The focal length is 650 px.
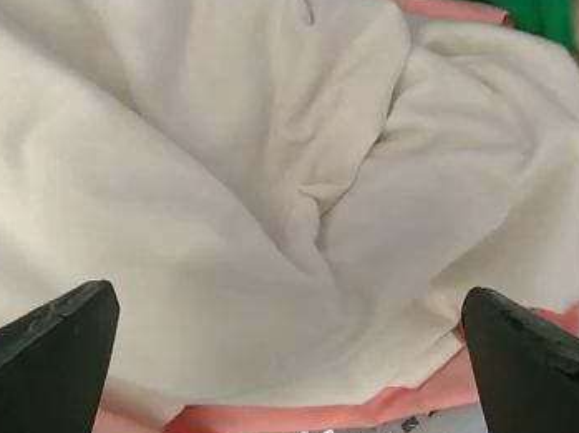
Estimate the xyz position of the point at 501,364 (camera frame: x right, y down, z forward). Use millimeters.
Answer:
(42, 29, 127)

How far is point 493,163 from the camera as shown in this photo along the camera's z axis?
21.5 cm

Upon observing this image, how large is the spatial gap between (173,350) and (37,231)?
55 millimetres

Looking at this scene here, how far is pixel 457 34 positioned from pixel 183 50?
9.3cm

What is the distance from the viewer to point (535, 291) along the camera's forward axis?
0.704ft

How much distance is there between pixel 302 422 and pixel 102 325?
125mm

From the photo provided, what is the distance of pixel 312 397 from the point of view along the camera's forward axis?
0.779ft

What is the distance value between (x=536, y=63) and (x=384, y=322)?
0.102m

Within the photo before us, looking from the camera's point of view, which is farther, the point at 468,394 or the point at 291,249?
the point at 468,394

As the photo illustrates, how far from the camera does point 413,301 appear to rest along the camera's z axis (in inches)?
8.83

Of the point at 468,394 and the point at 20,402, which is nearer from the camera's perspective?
the point at 20,402

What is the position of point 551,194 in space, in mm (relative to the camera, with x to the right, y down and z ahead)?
(88, -7, 216)

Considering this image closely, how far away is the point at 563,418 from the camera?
98 mm

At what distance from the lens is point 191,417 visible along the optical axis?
0.234 meters

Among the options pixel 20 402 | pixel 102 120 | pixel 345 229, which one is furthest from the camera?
pixel 345 229

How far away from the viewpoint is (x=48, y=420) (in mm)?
111

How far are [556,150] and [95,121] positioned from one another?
0.148m

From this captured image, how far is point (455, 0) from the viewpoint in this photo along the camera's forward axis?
0.242m

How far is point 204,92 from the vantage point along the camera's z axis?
0.690 ft

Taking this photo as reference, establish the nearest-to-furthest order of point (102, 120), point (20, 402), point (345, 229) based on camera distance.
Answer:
point (20, 402), point (102, 120), point (345, 229)

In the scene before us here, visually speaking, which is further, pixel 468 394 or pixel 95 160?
pixel 468 394

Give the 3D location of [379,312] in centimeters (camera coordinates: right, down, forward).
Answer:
(3.0, 3.2, 21.4)

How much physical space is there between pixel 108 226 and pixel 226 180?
39 millimetres
